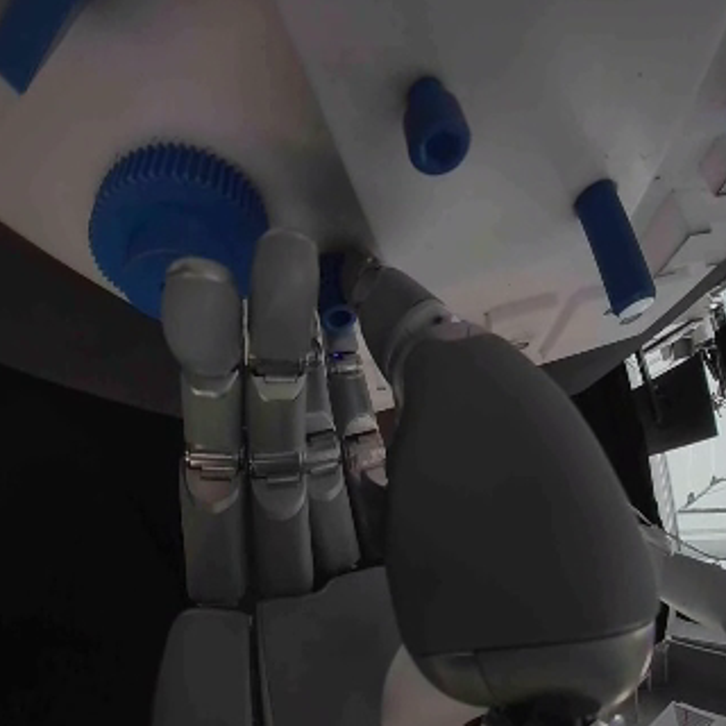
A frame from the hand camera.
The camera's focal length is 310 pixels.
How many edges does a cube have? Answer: A cube has twelve edges.
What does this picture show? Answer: A grey robotic hand reaches over a pale surface with several blue parts on it, including a toothed gear and some cylindrical pieces.
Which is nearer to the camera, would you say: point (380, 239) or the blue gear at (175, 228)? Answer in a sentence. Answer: Of point (380, 239) and the blue gear at (175, 228), the camera is closer to the blue gear at (175, 228).
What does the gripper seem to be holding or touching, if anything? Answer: A small blue part
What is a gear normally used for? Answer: It passes turning motion and force from one part of a machine to another.
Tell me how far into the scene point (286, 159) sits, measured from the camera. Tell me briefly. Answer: Point (286, 159) appears at a camera distance of 3.3 inches.
